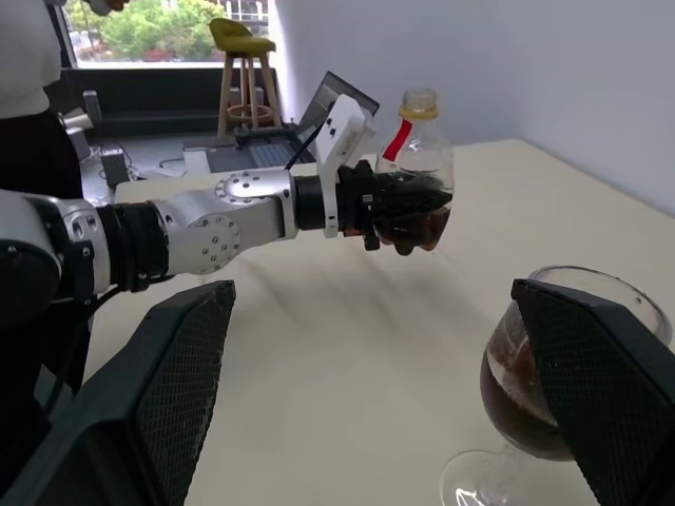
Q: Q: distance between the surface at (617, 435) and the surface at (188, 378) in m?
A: 0.073
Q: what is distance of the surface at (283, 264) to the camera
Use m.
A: 0.487
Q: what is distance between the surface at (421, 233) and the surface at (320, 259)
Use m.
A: 0.148
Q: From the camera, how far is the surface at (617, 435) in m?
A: 0.068
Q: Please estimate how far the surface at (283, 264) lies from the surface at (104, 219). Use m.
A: 0.222
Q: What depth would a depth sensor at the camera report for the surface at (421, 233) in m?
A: 0.389
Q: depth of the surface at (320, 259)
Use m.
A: 0.497
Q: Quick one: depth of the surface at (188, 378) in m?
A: 0.073
